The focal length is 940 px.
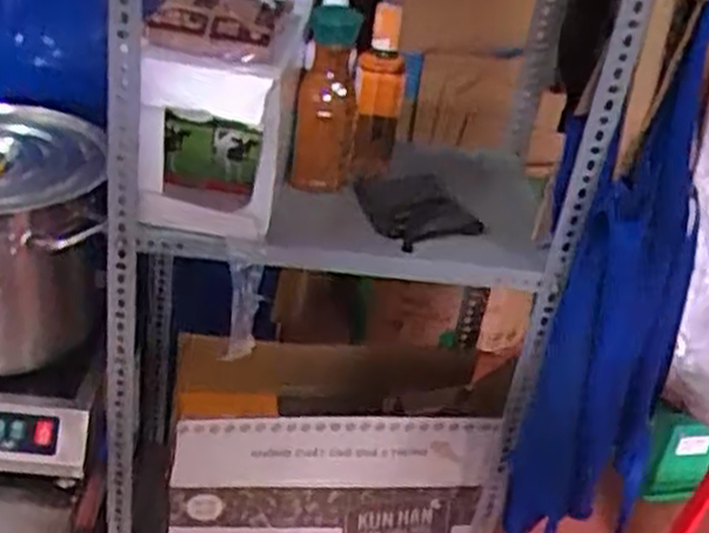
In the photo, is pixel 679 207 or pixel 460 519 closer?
pixel 679 207

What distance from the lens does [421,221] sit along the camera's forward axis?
1.338 m

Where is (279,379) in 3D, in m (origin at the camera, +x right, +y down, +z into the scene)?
(-0.126, 0.188, 1.561)

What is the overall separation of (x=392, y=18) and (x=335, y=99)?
133 millimetres

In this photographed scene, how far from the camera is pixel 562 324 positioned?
1.287m

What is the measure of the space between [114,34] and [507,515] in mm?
949

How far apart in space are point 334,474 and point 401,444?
0.378 ft

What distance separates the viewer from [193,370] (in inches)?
62.55

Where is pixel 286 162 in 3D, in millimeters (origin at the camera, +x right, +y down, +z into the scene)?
(-92, -140, 1273)

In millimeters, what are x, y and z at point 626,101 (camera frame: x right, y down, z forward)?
(306, -186, 1080)

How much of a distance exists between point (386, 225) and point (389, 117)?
15.5 centimetres

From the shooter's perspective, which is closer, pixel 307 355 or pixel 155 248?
pixel 155 248

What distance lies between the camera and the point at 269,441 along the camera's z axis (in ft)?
4.614

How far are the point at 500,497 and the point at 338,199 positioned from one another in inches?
22.10

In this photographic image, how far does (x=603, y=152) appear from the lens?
3.588ft

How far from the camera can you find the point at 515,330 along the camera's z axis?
2274mm

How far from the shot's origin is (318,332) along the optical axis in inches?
63.42

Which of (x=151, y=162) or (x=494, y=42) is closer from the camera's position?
(x=151, y=162)

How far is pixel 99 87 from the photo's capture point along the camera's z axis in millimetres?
1557

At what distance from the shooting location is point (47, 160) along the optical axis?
1297mm

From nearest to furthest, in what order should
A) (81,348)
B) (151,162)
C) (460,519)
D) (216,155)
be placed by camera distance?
(151,162), (216,155), (81,348), (460,519)

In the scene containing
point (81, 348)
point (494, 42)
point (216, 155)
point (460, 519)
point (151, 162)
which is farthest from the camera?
point (494, 42)

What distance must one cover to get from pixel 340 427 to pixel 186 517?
0.293 metres
